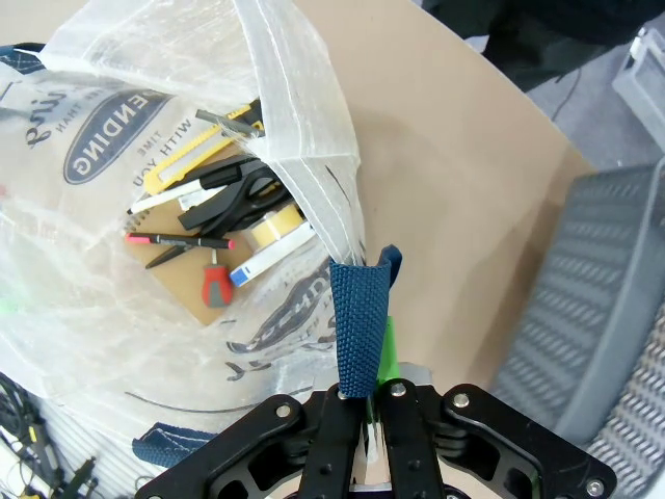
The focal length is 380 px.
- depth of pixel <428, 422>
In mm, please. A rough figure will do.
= 97
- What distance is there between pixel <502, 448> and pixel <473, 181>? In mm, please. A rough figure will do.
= 335
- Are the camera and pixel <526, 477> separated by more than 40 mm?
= Yes
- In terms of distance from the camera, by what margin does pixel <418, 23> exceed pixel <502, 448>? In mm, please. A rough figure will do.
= 260
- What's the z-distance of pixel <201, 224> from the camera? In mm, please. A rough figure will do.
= 352
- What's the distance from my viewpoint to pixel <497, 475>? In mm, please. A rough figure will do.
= 84
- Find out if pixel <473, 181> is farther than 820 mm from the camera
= No
